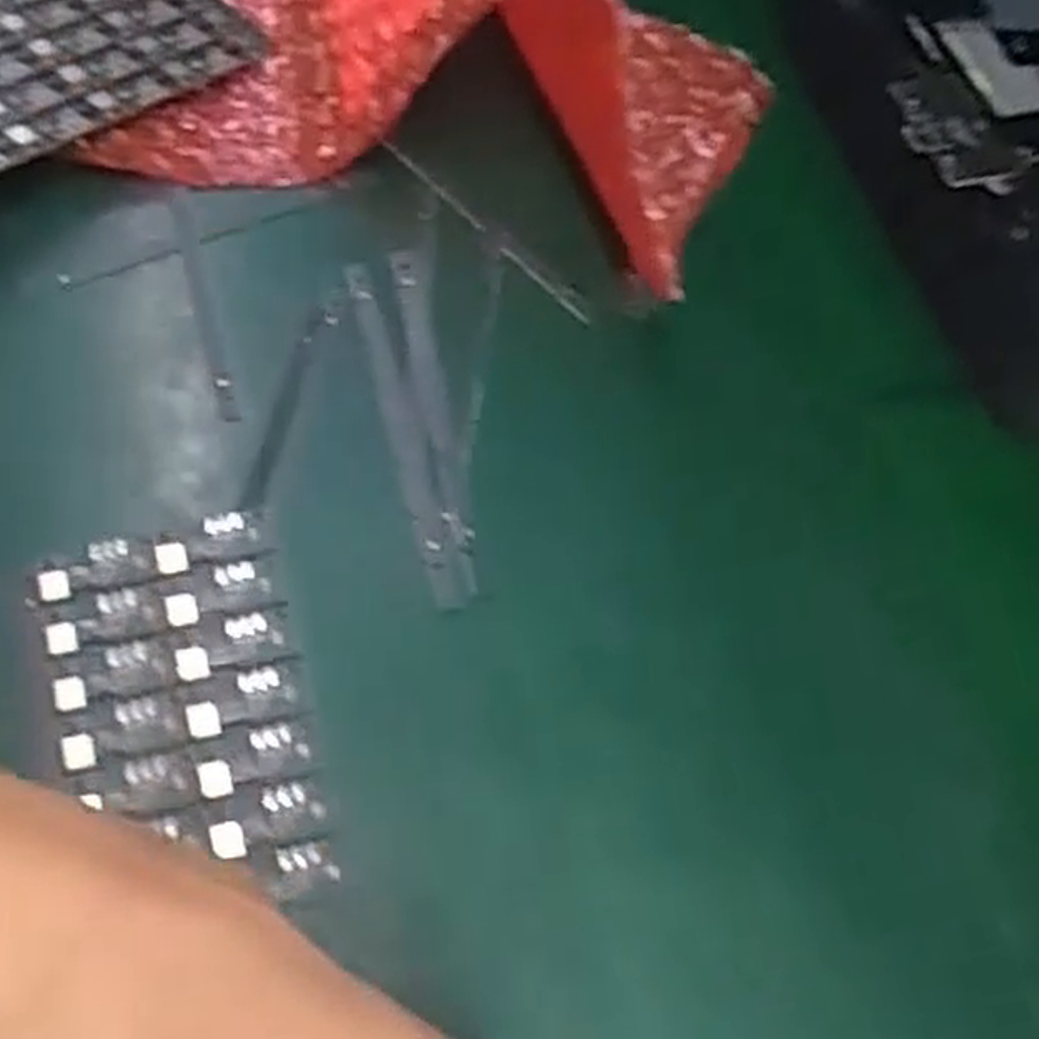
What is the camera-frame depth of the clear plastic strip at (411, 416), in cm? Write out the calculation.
Edges: (368, 269), (459, 609)
Physical span parallel to the image plane ~ 8.2 cm
Span in pixels = sqrt((459 - 368)**2 + (609 - 269)**2) = 352 px
Focal length ~ 1240 px
Depth = focal length * physical span / span in pixels = 1240 * 8.2 / 352 = 28.9 cm
